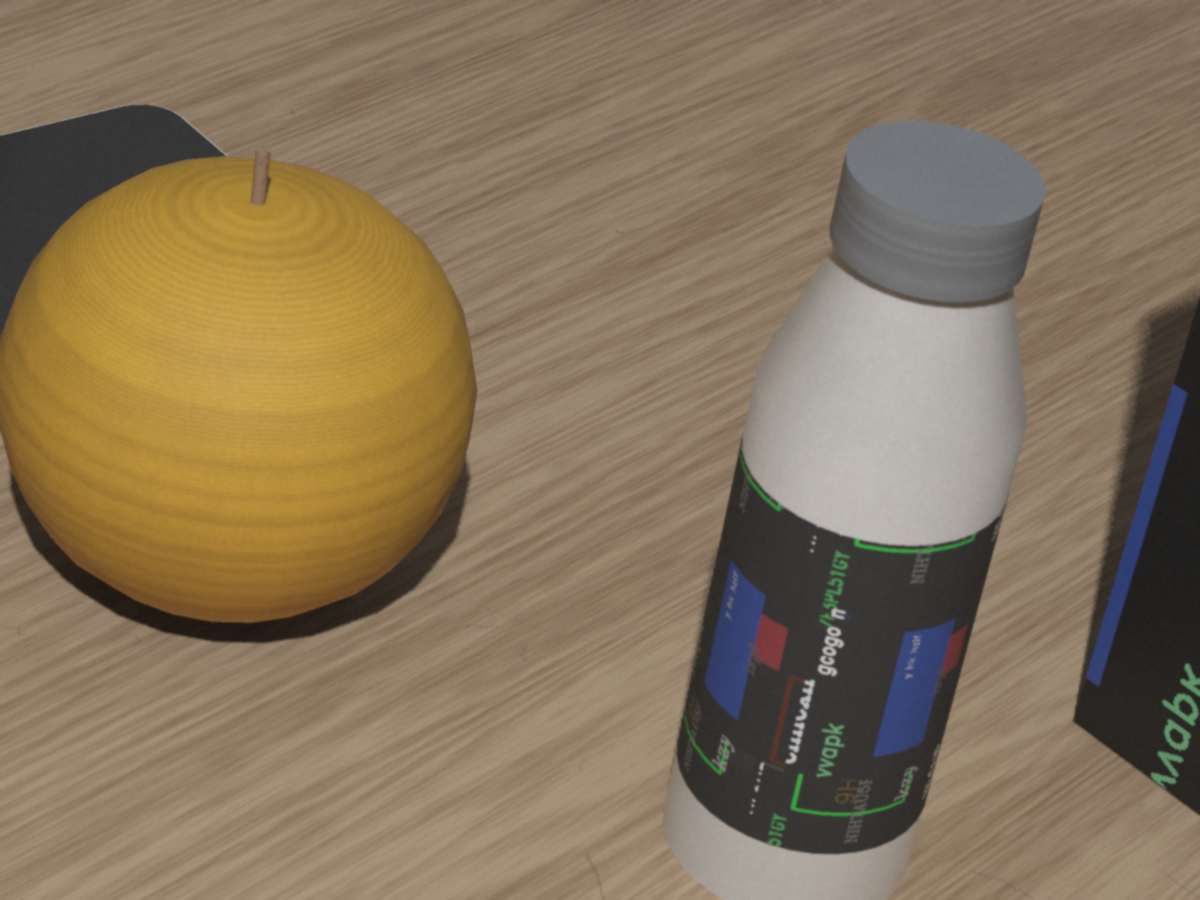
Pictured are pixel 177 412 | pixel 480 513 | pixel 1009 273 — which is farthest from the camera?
pixel 480 513

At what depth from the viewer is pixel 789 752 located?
1.745 ft

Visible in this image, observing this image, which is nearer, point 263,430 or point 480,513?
point 263,430

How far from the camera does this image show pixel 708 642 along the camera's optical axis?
1.767ft

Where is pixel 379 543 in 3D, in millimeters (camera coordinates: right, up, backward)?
(-37, -16, -567)

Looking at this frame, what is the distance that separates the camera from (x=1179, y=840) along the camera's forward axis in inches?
22.95

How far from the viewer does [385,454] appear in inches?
21.91

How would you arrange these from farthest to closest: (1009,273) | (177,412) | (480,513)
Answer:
(480,513)
(177,412)
(1009,273)

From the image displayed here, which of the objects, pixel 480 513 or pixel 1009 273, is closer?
pixel 1009 273

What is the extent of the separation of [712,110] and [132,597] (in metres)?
0.244

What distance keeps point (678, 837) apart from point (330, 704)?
2.62 inches

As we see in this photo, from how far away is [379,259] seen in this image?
0.563 m

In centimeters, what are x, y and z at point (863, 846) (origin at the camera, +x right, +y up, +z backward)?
(4.3, -6.4, -54.4)

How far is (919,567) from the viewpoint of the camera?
0.511 m

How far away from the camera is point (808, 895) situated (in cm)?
54.8

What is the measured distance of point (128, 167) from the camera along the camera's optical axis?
27.44 inches

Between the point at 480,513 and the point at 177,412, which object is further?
the point at 480,513

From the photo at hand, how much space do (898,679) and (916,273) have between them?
72 millimetres

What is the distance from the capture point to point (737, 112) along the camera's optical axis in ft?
2.534

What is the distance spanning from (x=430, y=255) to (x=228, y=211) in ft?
0.130

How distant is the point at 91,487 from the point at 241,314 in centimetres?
3.9

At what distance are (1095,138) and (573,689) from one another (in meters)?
0.258

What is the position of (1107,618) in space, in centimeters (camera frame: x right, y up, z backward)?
(8.9, -3.0, -59.1)
